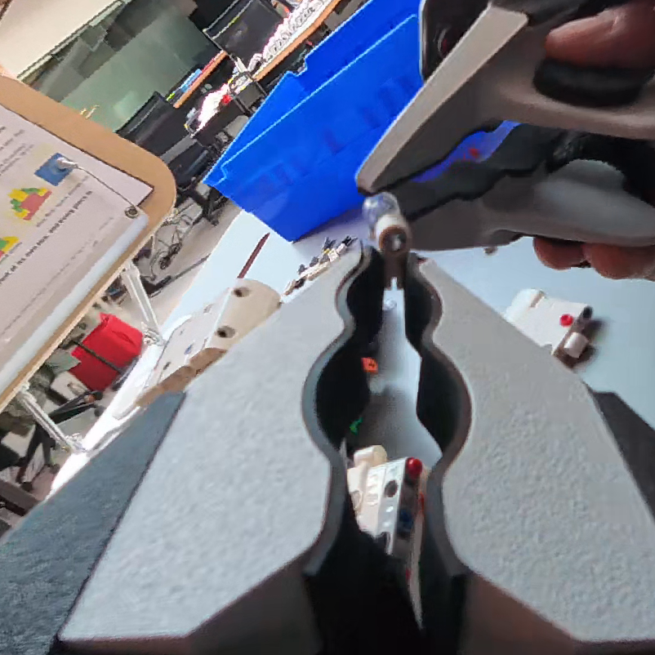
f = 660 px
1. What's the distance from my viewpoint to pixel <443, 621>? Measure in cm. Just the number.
7.6
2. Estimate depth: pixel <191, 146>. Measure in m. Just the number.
4.651
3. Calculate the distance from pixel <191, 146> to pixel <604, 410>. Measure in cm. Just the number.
481.9
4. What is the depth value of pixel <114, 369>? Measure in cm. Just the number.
426.2
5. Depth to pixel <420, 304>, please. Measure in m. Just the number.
0.121
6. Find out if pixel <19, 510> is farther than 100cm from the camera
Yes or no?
yes
